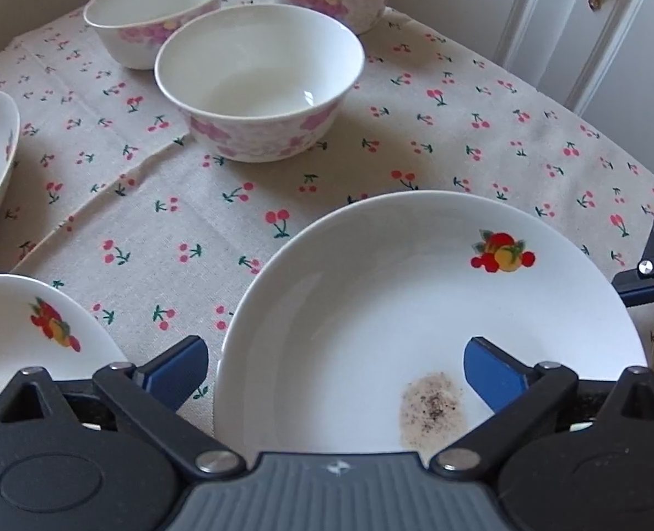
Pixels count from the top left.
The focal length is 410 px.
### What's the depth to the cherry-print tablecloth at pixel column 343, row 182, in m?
The cherry-print tablecloth at pixel column 343, row 182 sits about 0.22 m away.

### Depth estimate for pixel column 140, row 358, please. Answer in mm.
Looks like 163 mm.

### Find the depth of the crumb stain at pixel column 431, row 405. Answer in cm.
Estimated at 16 cm.

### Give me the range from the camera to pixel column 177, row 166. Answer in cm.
Its depth is about 21 cm.

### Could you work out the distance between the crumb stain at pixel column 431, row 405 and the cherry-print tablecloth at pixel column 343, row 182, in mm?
They're about 123 mm apart.

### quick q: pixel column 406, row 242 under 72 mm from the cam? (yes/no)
No

